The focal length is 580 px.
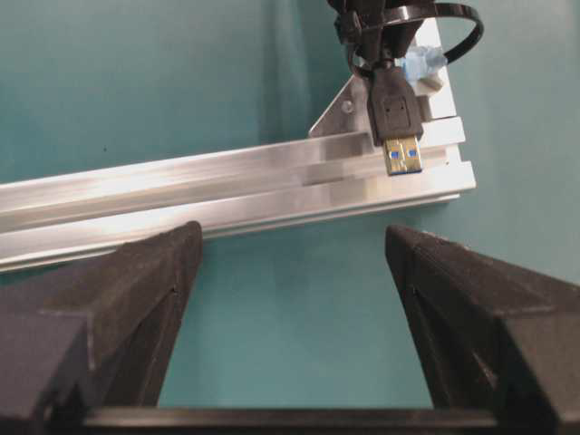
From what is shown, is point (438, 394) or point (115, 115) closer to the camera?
point (438, 394)

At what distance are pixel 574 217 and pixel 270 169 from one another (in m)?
0.138

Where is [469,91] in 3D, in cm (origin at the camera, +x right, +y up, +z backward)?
(8.6, 5.5, -25.9)

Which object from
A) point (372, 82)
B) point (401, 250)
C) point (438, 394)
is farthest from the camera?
point (372, 82)

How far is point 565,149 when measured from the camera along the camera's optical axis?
257 mm

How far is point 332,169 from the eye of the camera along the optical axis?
0.728 ft

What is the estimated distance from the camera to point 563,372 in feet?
0.287

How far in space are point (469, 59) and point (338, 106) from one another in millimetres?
77

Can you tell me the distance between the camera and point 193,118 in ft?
0.822

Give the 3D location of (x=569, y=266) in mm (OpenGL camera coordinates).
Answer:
(125, -23, -248)

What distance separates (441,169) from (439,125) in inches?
0.70

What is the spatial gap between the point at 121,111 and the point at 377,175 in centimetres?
11.3

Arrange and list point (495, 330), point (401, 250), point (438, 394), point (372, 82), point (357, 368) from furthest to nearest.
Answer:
point (357, 368) → point (372, 82) → point (401, 250) → point (438, 394) → point (495, 330)

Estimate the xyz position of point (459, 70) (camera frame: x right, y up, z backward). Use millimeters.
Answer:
(81, 65, -261)

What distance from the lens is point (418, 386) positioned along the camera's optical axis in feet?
0.777

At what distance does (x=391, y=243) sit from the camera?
15.8cm

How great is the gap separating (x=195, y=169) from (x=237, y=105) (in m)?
0.049

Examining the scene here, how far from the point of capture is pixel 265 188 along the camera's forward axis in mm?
222

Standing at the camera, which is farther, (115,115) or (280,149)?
(115,115)

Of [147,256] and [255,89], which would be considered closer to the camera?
[147,256]

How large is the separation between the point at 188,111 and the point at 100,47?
49 millimetres

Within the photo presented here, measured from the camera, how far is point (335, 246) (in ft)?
0.804

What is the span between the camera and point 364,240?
24.6 centimetres
